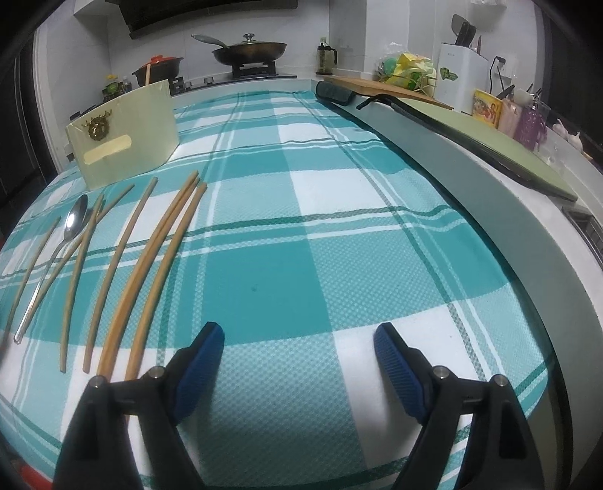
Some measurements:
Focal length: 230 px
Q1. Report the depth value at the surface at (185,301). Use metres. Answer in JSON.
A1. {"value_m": 0.128}

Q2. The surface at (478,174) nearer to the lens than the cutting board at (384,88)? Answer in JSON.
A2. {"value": true}

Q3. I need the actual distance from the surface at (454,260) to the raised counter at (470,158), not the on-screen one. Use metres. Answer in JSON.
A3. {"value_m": 0.097}

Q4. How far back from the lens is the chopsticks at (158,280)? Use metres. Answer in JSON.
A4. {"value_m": 0.135}

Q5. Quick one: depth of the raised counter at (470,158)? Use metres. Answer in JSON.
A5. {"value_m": 0.148}

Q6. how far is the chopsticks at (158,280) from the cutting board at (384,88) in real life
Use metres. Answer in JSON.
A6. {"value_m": 0.472}

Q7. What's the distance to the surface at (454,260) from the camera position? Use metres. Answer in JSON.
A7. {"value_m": 0.147}

